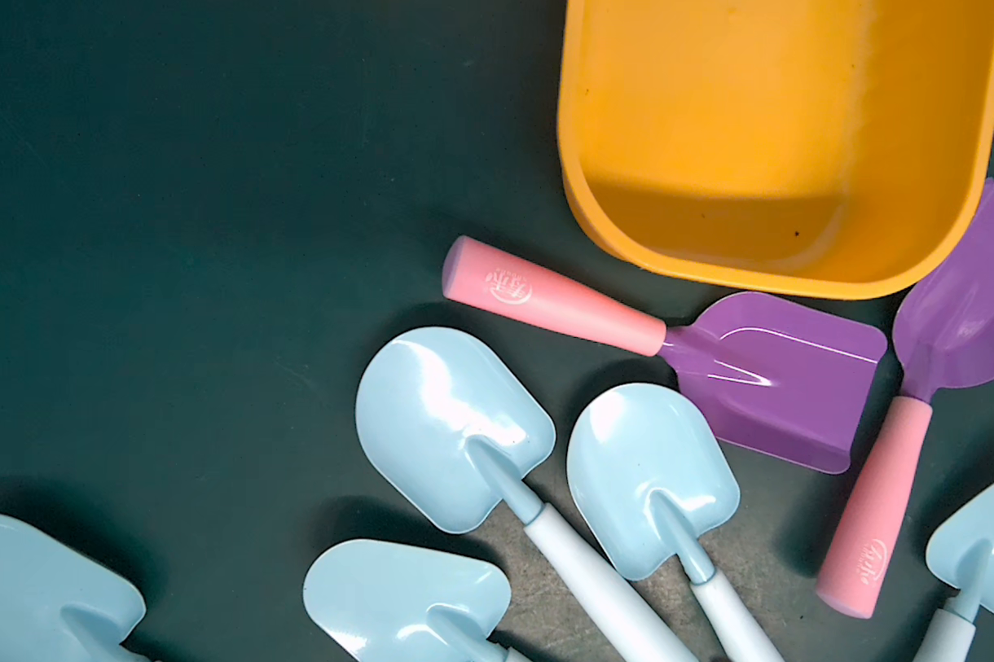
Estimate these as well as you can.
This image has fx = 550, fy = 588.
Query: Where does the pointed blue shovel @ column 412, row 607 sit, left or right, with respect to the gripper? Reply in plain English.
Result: The lateral correction needed for the pointed blue shovel @ column 412, row 607 is to the left.
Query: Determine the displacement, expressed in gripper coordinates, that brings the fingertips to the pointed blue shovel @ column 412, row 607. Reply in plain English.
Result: Using the gripper's own axes, the move from the fingertips to the pointed blue shovel @ column 412, row 607 is 6 cm left, 13 cm down and 11 cm forward.
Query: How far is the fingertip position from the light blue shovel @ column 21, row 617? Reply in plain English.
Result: The gap between the jaw tips and the light blue shovel @ column 21, row 617 is about 26 cm.
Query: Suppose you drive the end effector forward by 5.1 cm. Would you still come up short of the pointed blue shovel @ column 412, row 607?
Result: yes
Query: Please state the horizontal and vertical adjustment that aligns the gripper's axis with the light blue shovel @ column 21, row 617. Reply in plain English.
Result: The alignment correction needed for the light blue shovel @ column 21, row 617 in the gripper's frame is 22 cm left and 11 cm down.
